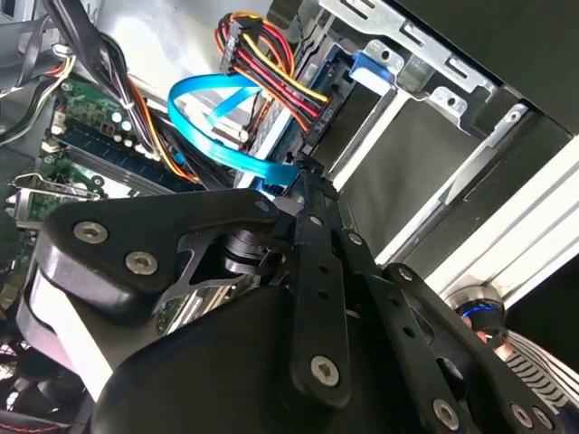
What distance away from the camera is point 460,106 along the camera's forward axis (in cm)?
15.2

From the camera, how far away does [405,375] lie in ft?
0.23

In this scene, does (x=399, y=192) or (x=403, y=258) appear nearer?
(x=403, y=258)

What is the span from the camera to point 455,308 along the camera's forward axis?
0.43m

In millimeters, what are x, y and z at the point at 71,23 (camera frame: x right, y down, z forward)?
(-102, -90, 167)

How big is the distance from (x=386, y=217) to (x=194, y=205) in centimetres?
17.1

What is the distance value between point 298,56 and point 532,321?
0.74 metres

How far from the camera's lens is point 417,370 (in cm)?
7.3

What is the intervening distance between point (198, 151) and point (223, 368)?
8.63 inches

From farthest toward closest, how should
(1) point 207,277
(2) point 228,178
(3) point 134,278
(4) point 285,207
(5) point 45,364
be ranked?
1. (5) point 45,364
2. (2) point 228,178
3. (4) point 285,207
4. (1) point 207,277
5. (3) point 134,278

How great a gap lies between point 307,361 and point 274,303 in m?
0.02

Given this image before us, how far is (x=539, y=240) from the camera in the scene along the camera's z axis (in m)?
0.39

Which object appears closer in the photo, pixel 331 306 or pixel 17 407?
pixel 331 306

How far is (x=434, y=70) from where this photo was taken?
0.490ft

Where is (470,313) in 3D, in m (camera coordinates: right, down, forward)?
(0.214, 0.114, 0.416)

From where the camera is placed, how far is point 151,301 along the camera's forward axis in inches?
2.72

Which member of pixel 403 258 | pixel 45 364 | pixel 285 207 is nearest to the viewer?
pixel 285 207

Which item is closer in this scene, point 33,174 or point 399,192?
point 399,192

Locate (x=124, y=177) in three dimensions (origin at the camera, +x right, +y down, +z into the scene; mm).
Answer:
(-141, -33, 308)

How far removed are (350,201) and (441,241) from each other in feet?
0.45

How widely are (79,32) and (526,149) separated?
210 millimetres

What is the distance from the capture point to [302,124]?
6.21 inches

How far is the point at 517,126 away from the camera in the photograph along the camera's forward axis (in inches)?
5.78
